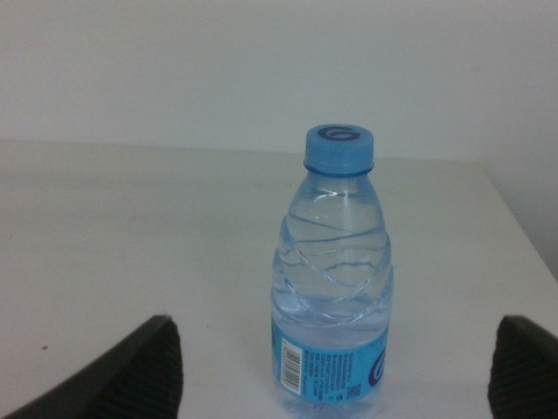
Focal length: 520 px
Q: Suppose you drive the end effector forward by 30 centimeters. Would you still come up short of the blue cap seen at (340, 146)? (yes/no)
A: no
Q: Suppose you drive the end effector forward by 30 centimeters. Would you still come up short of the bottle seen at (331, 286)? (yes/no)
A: no
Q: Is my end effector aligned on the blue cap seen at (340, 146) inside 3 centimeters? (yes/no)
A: yes
